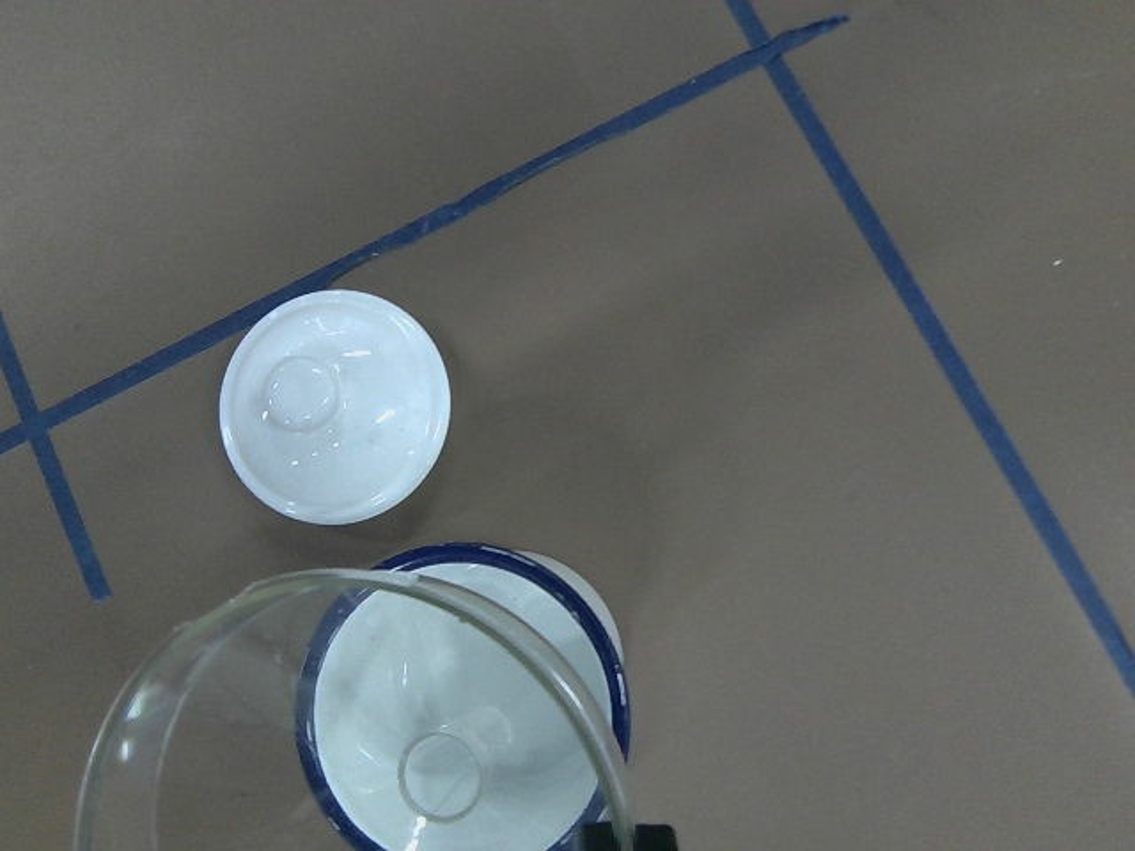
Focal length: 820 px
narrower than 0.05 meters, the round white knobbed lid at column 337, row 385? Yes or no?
no
